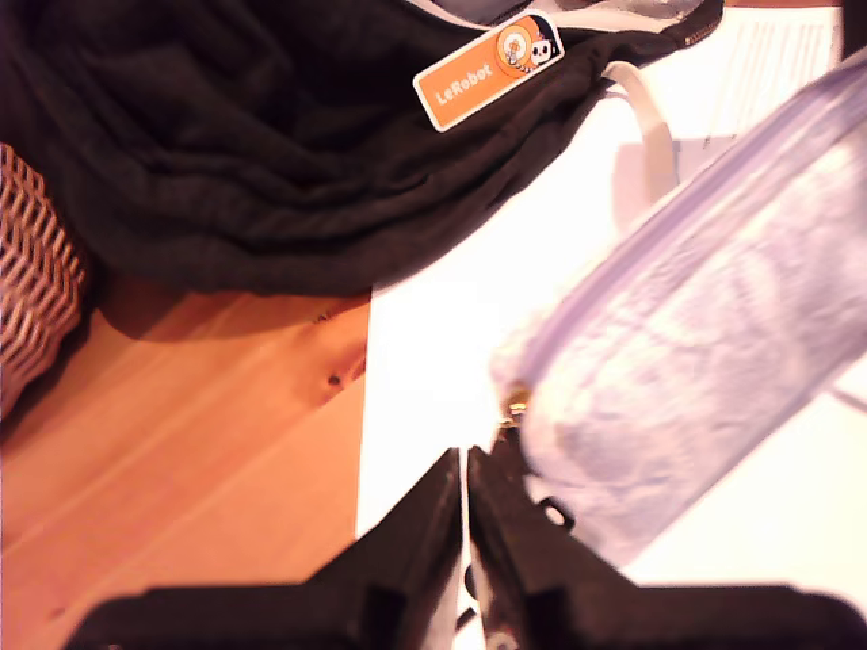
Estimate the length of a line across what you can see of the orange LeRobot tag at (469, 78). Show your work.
Physical size ~ 10.0 cm
Endpoints: (424, 107), (554, 26)
Size in the image = sqrt((554 - 424)**2 + (107 - 26)**2) = 153 px
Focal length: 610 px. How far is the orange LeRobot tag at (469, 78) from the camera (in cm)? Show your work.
Depth = focal length * physical size / size in the image = 610 * 10.0 / 153 = 39.9 cm
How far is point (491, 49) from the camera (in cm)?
37.8
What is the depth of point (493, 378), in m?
0.272
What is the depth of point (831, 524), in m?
0.211
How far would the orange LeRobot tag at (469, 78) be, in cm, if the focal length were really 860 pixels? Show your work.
Depth = focal length * physical size / size in the image = 860 * 10.0 / 153 = 56.2 cm
